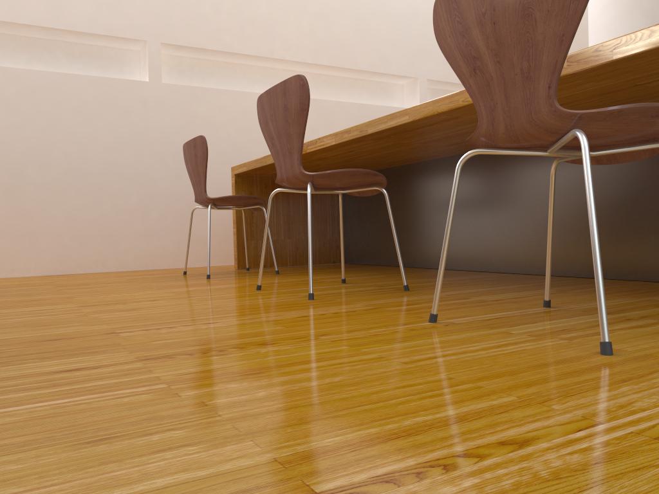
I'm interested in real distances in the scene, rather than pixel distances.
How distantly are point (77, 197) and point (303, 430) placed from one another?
10.8ft

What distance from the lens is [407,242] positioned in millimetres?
3108

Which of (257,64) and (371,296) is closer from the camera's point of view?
(371,296)

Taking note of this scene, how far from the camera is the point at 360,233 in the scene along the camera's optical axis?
138 inches

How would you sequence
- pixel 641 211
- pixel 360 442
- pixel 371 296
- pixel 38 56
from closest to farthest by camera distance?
pixel 360 442
pixel 371 296
pixel 641 211
pixel 38 56

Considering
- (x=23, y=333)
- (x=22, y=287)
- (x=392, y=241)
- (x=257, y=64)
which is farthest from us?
(x=257, y=64)

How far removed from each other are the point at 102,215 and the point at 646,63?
3094 mm

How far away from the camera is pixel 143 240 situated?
12.0 feet

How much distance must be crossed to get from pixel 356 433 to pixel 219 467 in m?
0.14

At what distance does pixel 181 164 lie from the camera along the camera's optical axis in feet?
12.4

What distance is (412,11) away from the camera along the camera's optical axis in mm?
4702

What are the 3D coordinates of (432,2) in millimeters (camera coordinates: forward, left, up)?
(4807, -870, 2057)

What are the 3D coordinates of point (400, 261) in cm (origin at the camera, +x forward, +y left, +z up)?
(190, -24, -5)

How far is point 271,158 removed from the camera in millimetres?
2869

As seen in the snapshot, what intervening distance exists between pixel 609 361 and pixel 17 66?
147 inches

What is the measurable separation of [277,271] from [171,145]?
140cm

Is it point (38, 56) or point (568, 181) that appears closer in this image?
point (568, 181)

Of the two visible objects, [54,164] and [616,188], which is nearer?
[616,188]

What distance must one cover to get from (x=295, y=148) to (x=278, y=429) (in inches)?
53.1

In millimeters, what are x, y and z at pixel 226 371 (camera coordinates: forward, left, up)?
(838, 152, -183)

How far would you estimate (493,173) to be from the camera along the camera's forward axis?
2543mm

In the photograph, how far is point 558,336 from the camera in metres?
1.03

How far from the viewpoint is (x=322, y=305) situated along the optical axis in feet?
5.14
